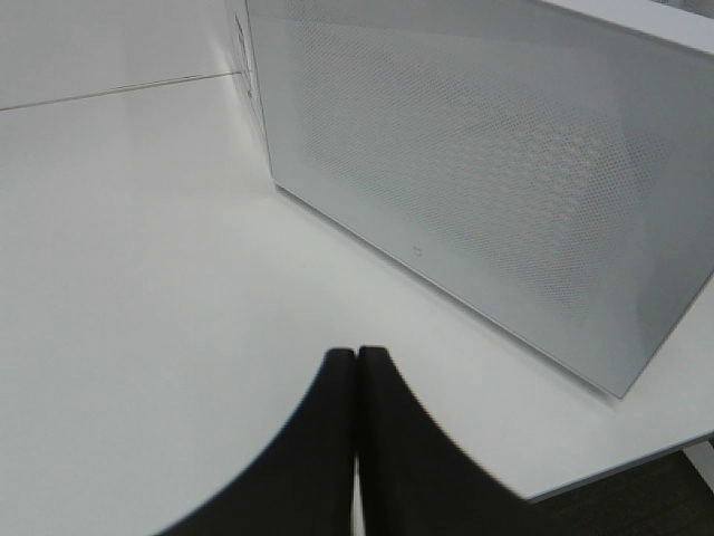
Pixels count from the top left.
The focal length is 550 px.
Report the depth value at the surface at (x=380, y=46). Use cm.
~35.7 cm
Which is at a greater distance from the camera, the surface at (x=511, y=503) or the surface at (x=437, y=216)?
the surface at (x=437, y=216)
camera to the surface at (x=343, y=65) distance pls
Use cm.
~39.1 cm
The surface at (x=538, y=471) or the surface at (x=38, y=345): which one is farther away from the camera?
the surface at (x=38, y=345)
